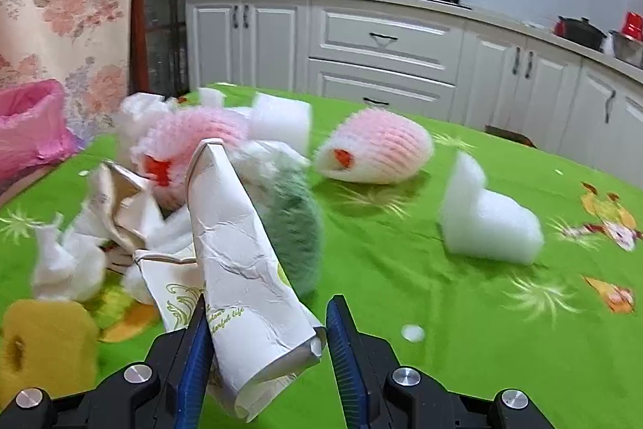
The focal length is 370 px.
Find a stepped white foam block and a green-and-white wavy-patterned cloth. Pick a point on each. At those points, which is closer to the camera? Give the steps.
Stepped white foam block: pixel (488, 222), depth ≈ 22.6 cm
Green-and-white wavy-patterned cloth: pixel (298, 233), depth ≈ 20.1 cm
Comparison: 20.1 < 22.6
Closer: green-and-white wavy-patterned cloth
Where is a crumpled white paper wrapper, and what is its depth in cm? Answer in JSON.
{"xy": [243, 275], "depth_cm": 11.0}
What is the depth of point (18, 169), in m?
0.32
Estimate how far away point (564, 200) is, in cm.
32.1
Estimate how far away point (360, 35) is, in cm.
153.8
